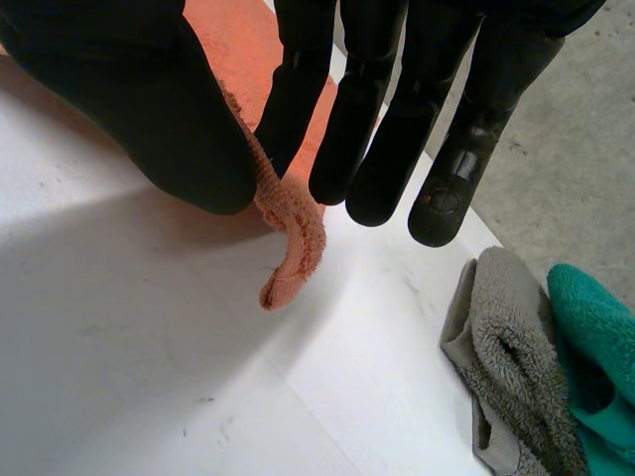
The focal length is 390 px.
Q: Ranking the spot at pixel column 537, row 191 and the spot at pixel column 26, row 202 by distance from the camera, which comes out farther?
1. the spot at pixel column 537, row 191
2. the spot at pixel column 26, row 202
A: 1.
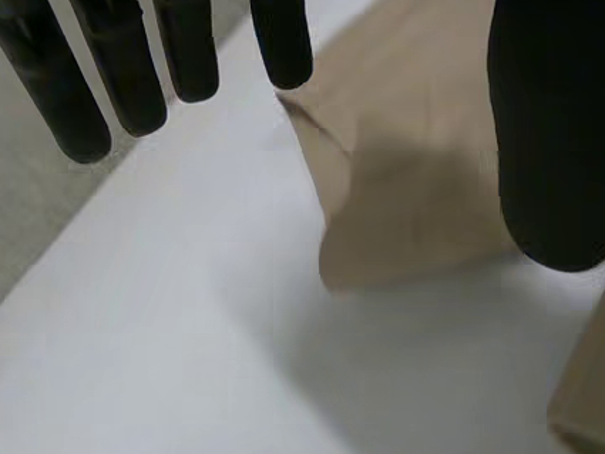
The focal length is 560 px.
Q: Ranking the spot at pixel column 32, row 396 and the spot at pixel column 333, row 191 by distance from the camera, which comes out farther?
1. the spot at pixel column 32, row 396
2. the spot at pixel column 333, row 191
A: 1.
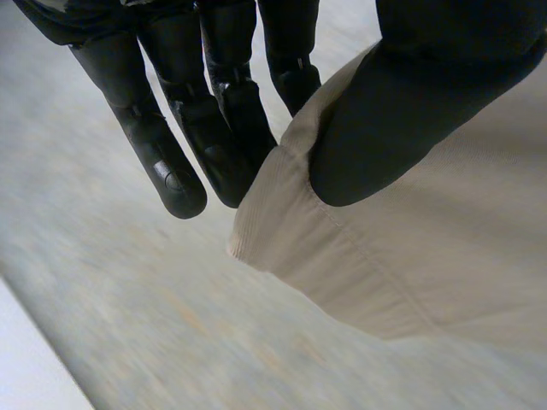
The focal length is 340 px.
Q: Ranking the spot at pixel column 2, row 177 and the spot at pixel column 80, row 309 by distance from the camera, which comes out farther?
1. the spot at pixel column 2, row 177
2. the spot at pixel column 80, row 309
A: 1.
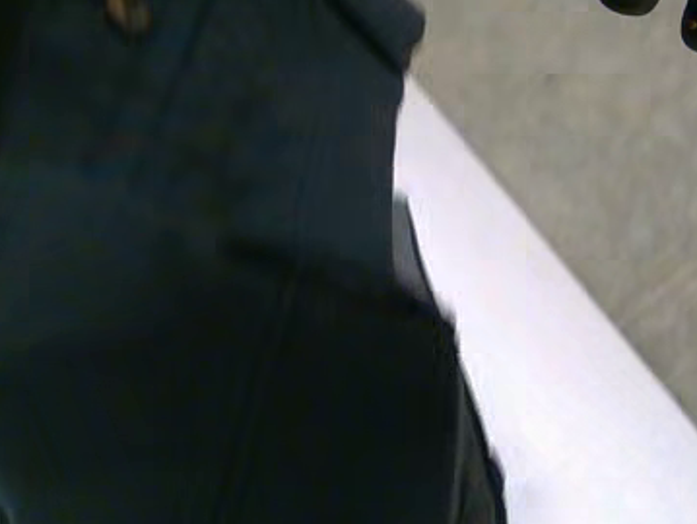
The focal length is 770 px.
Q: Ranking the spot at pixel column 579, row 501 and the spot at pixel column 573, row 218 by distance from the camera, which comes out farther?
1. the spot at pixel column 573, row 218
2. the spot at pixel column 579, row 501
A: 1.
